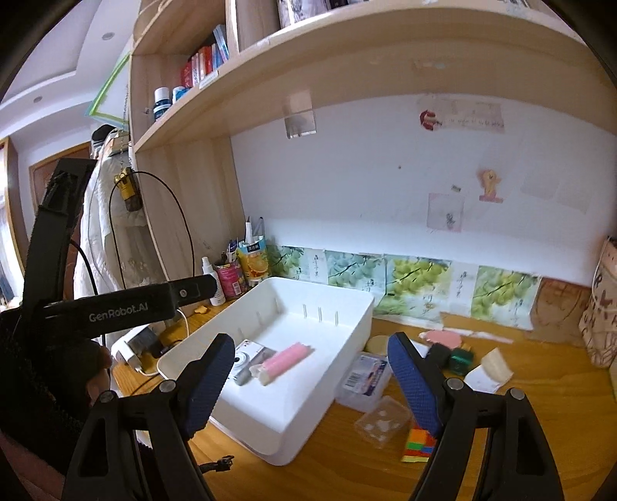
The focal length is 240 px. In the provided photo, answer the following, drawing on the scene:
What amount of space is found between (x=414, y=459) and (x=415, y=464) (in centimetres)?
1.5

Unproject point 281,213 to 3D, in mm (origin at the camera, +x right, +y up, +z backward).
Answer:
(-82, 156, -614)

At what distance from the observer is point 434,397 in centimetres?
6.7

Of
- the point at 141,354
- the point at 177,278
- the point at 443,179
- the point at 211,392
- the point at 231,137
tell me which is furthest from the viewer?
the point at 231,137

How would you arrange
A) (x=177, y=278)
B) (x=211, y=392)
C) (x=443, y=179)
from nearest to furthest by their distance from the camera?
(x=211, y=392) → (x=443, y=179) → (x=177, y=278)

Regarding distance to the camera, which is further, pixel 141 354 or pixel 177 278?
pixel 177 278

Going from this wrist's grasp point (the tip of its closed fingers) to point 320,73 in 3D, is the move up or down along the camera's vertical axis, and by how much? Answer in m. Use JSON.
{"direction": "up", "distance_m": 0.297}

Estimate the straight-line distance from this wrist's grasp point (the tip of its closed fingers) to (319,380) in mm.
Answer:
146

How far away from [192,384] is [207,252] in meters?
0.58

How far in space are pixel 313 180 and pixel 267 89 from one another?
0.27 meters

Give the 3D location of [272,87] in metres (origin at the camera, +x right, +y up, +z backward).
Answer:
(-0.058, 0.264, -0.260)

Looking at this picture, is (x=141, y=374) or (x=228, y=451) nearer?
(x=228, y=451)

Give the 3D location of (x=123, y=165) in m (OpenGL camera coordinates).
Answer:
(-0.427, 0.242, -0.369)

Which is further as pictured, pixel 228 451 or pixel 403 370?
pixel 228 451

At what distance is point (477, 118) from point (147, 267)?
31.39 inches

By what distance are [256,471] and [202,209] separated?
58.3 cm

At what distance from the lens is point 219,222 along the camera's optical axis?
615 millimetres

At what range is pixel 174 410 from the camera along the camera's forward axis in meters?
0.06

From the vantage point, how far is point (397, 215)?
45.4 cm

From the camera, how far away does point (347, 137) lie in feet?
1.41

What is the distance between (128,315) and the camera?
0.09 m

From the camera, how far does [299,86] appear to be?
275mm

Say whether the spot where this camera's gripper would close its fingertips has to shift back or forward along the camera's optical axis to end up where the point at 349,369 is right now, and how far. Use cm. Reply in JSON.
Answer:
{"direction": "forward", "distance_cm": 19.5}

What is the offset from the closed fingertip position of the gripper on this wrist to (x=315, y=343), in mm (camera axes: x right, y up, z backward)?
(5, -96, -300)

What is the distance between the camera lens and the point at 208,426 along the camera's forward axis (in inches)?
10.90

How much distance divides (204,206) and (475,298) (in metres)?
0.69

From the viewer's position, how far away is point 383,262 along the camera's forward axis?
1.684 ft
